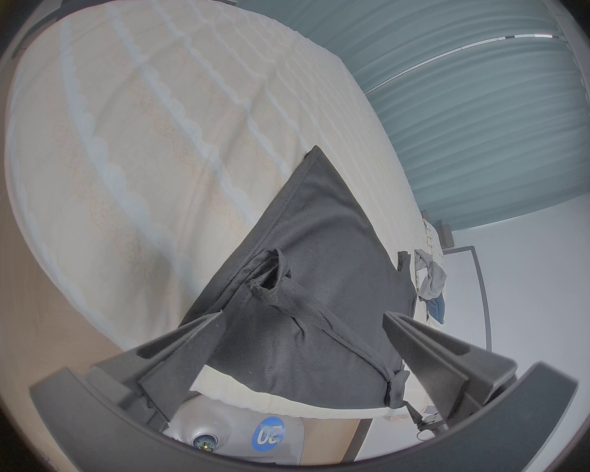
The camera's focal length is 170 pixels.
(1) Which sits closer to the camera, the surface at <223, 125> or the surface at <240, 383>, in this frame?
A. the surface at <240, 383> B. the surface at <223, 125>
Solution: A
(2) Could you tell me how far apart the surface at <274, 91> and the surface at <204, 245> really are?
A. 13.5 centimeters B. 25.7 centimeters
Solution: B
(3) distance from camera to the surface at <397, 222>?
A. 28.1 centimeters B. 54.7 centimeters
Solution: B
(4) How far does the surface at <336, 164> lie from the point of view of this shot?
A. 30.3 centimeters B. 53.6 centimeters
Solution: A
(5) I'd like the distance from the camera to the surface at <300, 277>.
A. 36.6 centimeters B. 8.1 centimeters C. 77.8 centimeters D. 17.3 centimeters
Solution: D
